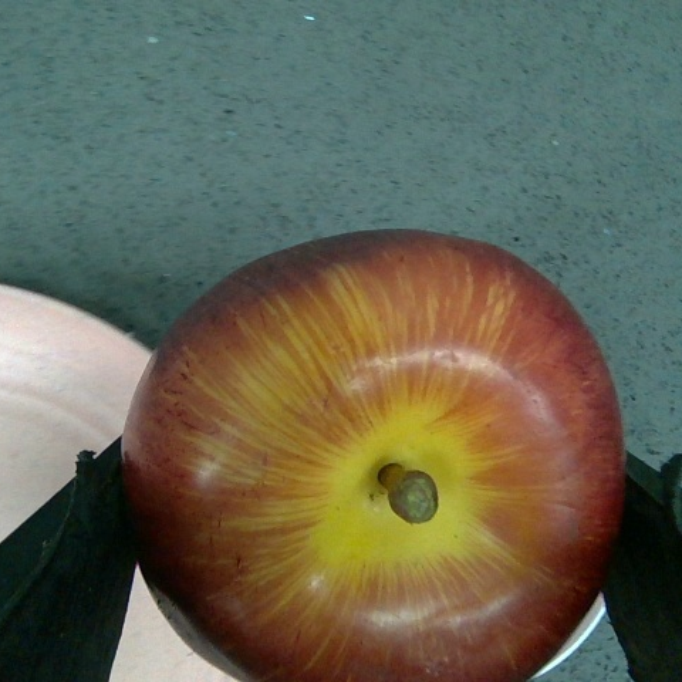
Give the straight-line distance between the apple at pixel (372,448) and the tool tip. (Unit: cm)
I estimate 3.1cm.
